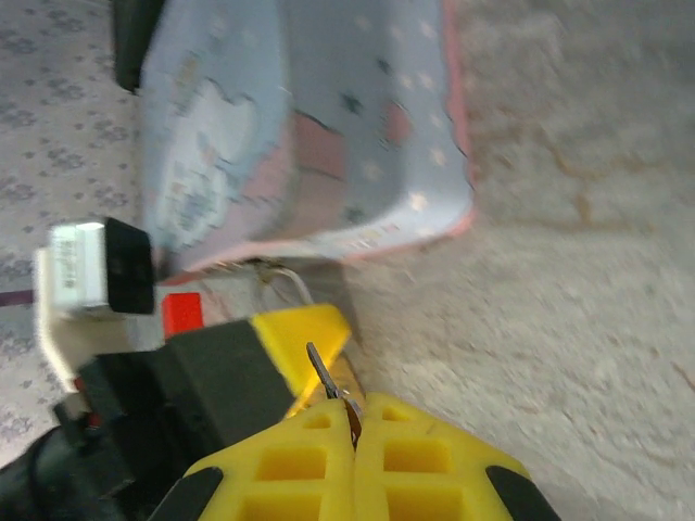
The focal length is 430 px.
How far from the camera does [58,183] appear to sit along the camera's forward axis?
669mm

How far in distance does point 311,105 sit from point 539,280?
8.4cm

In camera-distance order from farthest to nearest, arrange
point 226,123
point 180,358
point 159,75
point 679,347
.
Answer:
1. point 159,75
2. point 180,358
3. point 226,123
4. point 679,347

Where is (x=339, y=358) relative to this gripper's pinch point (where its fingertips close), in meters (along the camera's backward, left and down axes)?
(-0.119, 0.006, 0.013)

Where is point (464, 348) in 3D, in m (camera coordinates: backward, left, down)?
(-0.152, -0.041, 0.032)

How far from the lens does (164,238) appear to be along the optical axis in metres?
0.21

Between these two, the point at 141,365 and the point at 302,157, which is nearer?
the point at 302,157

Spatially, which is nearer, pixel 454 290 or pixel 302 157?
pixel 302 157

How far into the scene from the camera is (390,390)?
185 mm

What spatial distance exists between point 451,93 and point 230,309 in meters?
0.25

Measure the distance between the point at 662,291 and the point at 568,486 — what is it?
6.2 cm

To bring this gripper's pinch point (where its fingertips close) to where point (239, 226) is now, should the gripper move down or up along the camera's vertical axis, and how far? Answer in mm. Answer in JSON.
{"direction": "up", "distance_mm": 46}

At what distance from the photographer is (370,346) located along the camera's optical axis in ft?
0.64

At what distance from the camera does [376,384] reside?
192 millimetres

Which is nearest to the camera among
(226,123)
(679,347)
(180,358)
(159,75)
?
(679,347)

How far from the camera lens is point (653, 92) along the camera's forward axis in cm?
10.5

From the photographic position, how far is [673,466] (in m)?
0.10

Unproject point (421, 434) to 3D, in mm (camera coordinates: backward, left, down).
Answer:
(-73, -13, 30)

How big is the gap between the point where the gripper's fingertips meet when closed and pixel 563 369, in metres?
0.07

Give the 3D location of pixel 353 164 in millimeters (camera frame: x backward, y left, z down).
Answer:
(-114, -1, -26)

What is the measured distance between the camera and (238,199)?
0.426 feet

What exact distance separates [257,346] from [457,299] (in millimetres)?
76

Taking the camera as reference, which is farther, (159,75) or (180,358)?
(159,75)

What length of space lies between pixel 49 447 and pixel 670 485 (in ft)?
0.67

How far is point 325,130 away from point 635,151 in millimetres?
80

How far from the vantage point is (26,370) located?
624 millimetres

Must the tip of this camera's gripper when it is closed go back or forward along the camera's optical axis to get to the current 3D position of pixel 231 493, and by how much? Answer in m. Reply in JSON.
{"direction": "back", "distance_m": 0.035}
